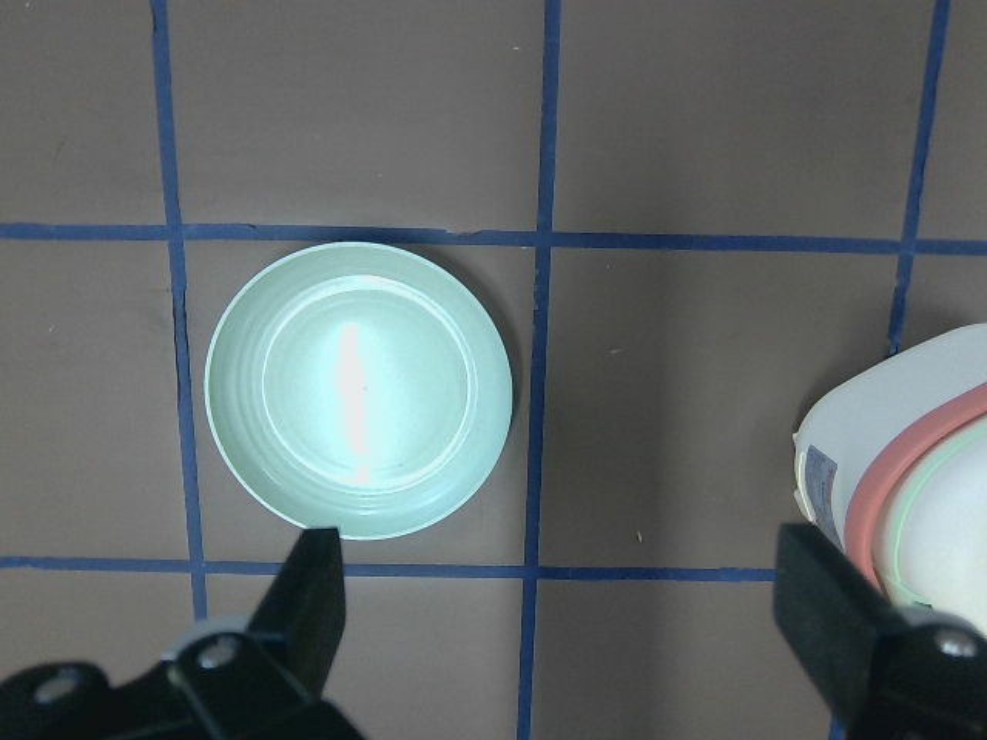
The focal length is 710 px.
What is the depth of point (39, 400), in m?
0.489
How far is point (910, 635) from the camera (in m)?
0.109
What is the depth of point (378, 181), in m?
0.469
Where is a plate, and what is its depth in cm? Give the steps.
Position in the image: (360, 387)
Edge pixels: (207, 349), (508, 430)
Span in the image = sqrt((508 - 207)**2 + (430 - 349)**2) = 312 px
Physical span ~ 20.8 cm
Distance = focal length * physical span / span in the image = 710 * 20.8 / 312 = 47.3 cm
